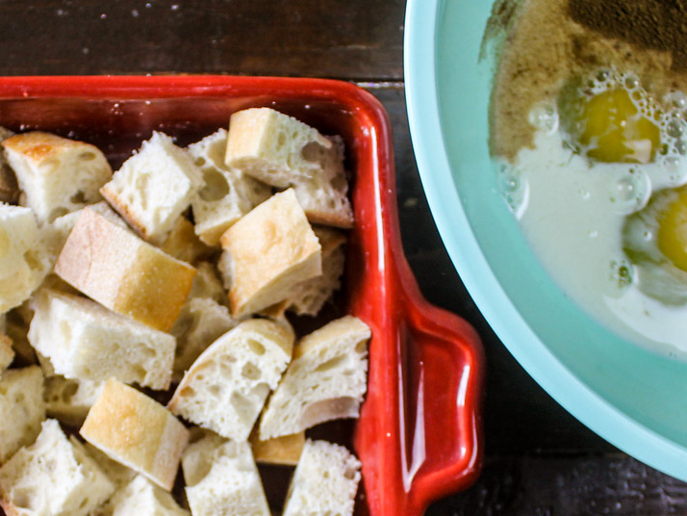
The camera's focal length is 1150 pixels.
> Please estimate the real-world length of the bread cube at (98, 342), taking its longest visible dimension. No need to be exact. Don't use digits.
Five centimetres.
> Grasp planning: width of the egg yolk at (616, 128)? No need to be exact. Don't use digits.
Three centimetres.
